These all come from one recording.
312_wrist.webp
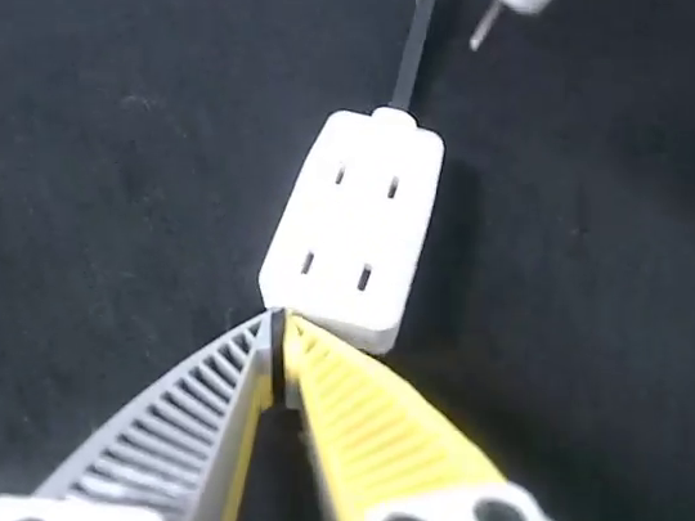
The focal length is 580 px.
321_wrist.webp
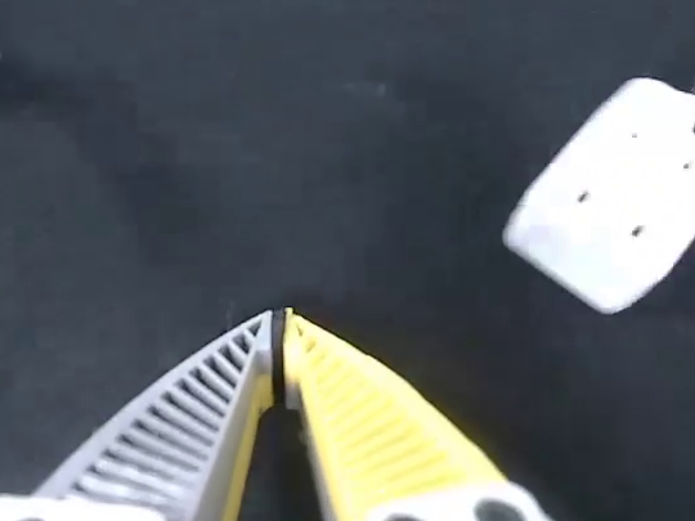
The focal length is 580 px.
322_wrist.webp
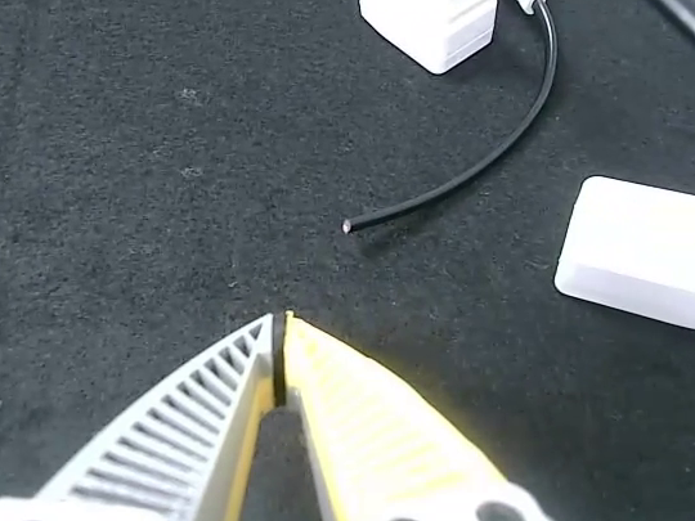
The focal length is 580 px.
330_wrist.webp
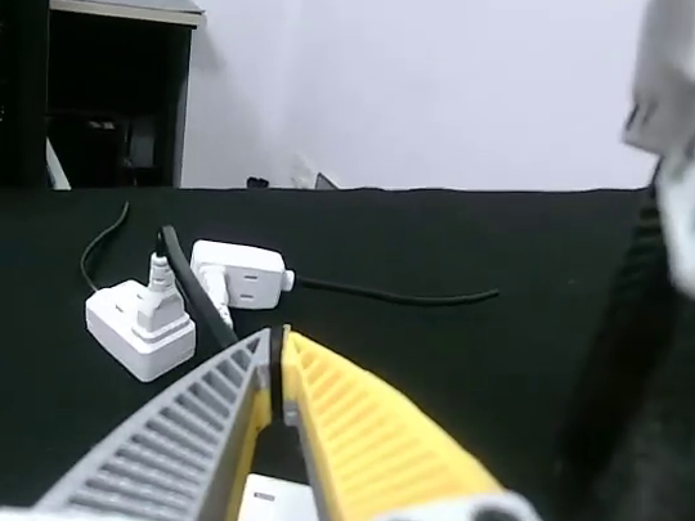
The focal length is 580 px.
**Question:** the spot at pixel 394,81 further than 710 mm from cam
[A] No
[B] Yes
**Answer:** B

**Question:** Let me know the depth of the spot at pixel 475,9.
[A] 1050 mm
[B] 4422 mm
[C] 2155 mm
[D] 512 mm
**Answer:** A

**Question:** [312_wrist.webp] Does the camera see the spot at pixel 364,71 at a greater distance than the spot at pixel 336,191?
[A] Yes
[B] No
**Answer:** A

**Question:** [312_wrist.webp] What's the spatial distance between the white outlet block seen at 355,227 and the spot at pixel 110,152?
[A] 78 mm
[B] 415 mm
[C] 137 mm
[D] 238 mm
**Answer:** A

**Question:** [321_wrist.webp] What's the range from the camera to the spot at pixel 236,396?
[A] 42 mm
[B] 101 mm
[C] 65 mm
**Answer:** B

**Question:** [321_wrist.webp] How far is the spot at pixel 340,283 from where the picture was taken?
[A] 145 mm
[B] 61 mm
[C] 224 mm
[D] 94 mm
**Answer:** A

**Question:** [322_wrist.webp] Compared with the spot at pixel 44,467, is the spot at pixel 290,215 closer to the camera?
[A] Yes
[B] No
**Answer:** B

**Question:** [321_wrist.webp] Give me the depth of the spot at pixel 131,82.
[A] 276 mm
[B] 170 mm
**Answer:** B

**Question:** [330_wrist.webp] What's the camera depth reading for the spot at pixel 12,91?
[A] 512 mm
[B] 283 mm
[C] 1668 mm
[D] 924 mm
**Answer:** A

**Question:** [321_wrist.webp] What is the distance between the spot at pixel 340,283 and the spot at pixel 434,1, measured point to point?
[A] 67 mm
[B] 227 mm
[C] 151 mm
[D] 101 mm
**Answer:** D

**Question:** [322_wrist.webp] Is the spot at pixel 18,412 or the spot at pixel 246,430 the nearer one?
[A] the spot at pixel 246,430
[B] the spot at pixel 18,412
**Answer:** A

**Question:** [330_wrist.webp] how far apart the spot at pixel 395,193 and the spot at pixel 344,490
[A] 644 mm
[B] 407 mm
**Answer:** B

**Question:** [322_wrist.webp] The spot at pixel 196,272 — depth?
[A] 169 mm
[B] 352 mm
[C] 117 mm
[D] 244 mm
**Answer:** A

